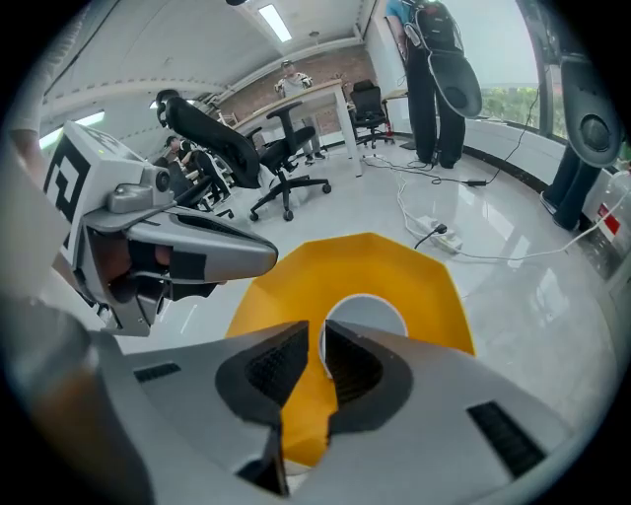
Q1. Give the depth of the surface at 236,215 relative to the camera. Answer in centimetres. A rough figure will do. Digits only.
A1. 150

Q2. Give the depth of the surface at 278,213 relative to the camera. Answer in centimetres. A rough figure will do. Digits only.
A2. 109

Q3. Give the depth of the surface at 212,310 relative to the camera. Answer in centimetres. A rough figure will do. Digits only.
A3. 56

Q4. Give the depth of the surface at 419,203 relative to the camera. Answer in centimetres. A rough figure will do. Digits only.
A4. 65

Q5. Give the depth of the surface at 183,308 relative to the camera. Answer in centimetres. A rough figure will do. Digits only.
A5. 62

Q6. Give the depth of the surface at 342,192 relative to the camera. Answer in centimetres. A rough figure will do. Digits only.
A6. 100

